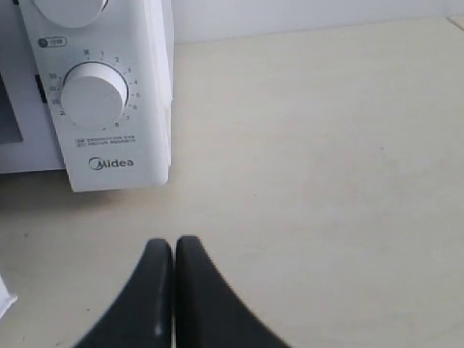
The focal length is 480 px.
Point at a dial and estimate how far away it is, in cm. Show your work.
Pixel: (93, 95)
Edge pixels: (62, 87), (124, 103)
Apparent size = √((124 − 62)² + (103 − 87)²) = 64 px
Actual size ≈ 4.3 cm
Depth = focal length × actual size / apparent size = 480 × 4.3 / 64 = 32.2 cm
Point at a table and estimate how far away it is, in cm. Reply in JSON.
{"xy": [309, 145], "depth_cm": 44.0}
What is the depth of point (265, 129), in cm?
46.9
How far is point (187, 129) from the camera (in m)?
0.48
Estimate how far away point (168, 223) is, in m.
0.38
